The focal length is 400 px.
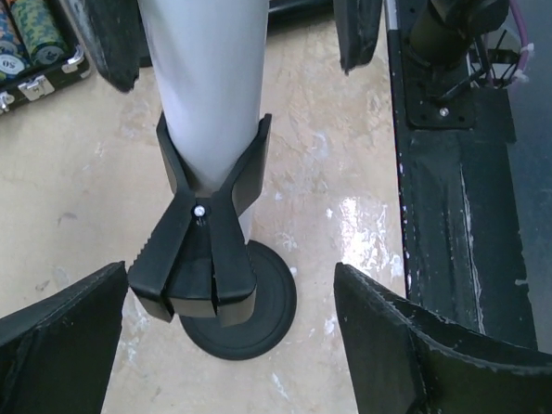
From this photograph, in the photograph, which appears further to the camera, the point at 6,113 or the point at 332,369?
the point at 6,113

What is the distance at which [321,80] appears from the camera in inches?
17.75

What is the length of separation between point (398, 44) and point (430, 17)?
6.2cm

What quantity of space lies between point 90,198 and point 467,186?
38.2 cm

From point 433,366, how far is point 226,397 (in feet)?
1.03

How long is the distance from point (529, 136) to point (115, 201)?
0.44 m

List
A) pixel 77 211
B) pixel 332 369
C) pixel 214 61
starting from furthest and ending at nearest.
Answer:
pixel 77 211 > pixel 332 369 > pixel 214 61

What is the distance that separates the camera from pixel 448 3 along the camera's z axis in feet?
1.17

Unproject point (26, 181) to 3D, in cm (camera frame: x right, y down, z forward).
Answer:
(-25.8, -2.6, 39.3)

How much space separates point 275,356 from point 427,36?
35.4cm

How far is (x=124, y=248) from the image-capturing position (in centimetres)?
38.0

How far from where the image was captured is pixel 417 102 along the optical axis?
0.44 metres

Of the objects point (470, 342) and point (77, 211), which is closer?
point (470, 342)

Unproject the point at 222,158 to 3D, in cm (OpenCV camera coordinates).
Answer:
(-1.9, -1.7, 13.9)

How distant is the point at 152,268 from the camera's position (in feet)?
0.39

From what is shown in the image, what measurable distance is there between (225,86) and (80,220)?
0.33 metres

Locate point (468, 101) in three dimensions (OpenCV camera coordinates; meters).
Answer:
(0.206, -0.113, 0.439)

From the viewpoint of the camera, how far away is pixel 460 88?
1.424 ft

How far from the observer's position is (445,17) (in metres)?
0.37

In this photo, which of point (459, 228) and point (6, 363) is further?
point (459, 228)

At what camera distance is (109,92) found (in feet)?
1.41

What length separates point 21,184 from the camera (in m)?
0.39

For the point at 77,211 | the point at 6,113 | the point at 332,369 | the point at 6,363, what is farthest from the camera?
the point at 6,113
